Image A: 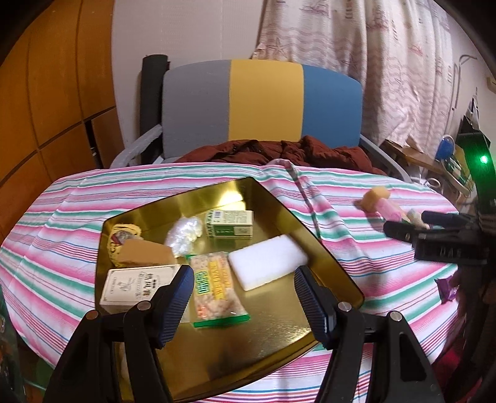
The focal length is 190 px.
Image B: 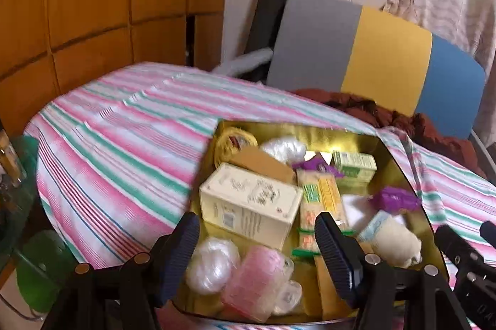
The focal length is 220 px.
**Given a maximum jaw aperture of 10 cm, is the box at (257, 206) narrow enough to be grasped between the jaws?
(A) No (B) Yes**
(B) Yes

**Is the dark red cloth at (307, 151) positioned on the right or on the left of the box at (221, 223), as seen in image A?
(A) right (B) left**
(A) right

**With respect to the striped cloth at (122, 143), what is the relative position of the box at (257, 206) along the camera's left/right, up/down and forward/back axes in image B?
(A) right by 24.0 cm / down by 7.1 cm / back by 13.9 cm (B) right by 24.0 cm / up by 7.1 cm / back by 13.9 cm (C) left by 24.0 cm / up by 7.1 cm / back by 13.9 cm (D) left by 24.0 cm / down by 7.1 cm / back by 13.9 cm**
(A) right by 24.0 cm / down by 7.1 cm / back by 13.9 cm

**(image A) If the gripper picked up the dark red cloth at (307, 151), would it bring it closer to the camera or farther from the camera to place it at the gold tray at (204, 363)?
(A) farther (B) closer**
(B) closer

